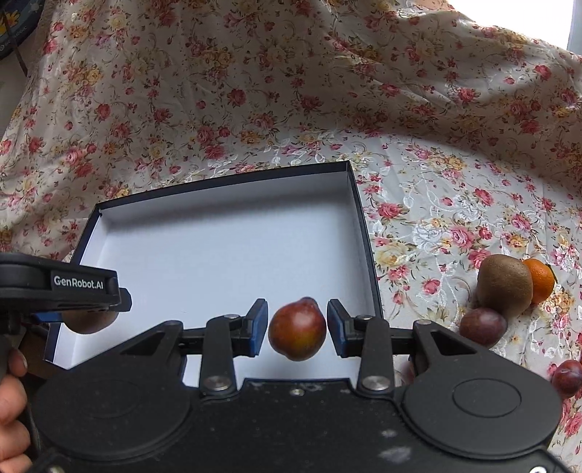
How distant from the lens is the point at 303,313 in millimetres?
118

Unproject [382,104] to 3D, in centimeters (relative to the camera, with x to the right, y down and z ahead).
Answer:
(11.8, -18.9, 33.7)

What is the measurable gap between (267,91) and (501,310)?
391 mm

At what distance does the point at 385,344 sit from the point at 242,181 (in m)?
0.232

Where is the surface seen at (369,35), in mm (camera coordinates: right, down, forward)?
(96, -279, 286)

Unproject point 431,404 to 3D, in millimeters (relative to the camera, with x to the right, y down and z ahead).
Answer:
(29, 36, 46)

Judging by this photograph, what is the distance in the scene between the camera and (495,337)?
15.5 centimetres

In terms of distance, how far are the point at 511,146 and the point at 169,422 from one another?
1.459ft

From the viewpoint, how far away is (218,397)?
0.052 metres

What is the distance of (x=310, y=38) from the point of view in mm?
297

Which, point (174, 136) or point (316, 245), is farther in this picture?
point (174, 136)

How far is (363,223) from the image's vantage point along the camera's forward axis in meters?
0.211

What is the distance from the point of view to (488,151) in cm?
30.2

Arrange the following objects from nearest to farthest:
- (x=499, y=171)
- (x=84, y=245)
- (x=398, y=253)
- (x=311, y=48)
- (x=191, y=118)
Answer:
(x=398, y=253)
(x=84, y=245)
(x=499, y=171)
(x=311, y=48)
(x=191, y=118)

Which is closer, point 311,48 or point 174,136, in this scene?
point 311,48

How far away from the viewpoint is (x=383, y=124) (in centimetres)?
35.7

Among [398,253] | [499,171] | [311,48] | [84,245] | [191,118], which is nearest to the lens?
[398,253]

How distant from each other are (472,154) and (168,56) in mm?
453

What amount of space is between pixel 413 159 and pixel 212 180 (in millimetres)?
240

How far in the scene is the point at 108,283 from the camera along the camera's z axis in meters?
0.114

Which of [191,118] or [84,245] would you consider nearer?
[84,245]

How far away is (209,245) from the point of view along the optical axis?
0.880ft

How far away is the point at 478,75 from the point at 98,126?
1.740ft
